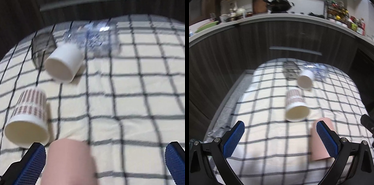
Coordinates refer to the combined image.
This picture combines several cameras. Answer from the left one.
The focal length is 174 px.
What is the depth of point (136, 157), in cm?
24.2
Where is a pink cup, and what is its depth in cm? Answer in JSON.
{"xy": [69, 183], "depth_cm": 16.9}
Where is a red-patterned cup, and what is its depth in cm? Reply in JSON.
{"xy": [29, 118], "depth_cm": 23.2}
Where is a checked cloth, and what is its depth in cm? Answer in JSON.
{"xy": [145, 118], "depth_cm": 28.1}
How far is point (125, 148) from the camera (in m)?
0.25
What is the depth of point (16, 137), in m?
0.25
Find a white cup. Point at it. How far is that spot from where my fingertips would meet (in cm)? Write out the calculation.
Where the fingertips would meet: at (106, 145), depth: about 12.9 cm
White cup: at (63, 66), depth: about 32.0 cm
Ahead = object depth - fingertip depth = 32.0 - 12.9 = 19.1 cm
Right of the fingertips: about -8.1 cm
Down from the fingertips: about -9.5 cm
Total distance = sqrt(ahead^2 + right^2 + down^2) = sqrt(19.1^2 + (-8.1)^2 + (-9.5)^2) = 22.8 cm
